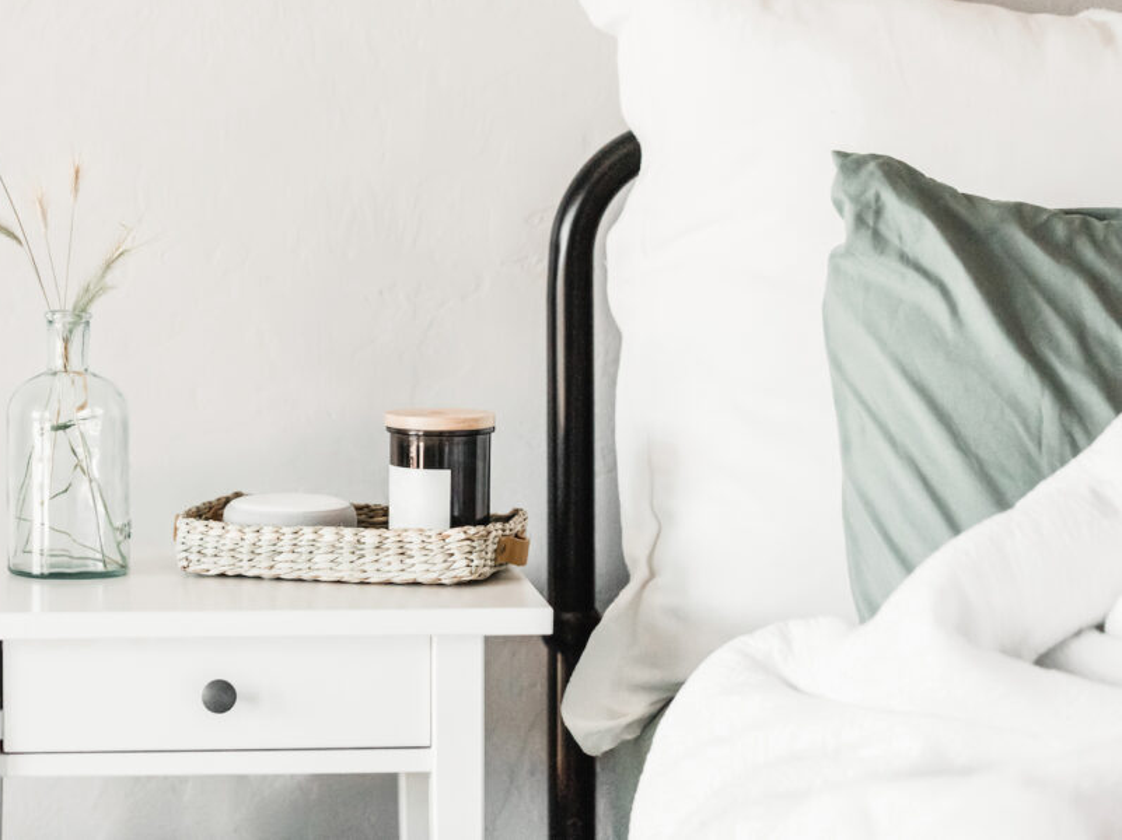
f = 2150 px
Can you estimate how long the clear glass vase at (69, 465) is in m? approximately 0.19 meters
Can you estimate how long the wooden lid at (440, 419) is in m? approximately 0.08 meters
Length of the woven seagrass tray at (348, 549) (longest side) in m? approximately 0.25 meters
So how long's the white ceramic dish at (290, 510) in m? approximately 0.09 meters
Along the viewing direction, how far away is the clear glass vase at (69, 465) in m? approximately 1.55 meters
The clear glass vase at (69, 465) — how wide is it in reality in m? approximately 0.08 meters
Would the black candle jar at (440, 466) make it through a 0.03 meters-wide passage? nope
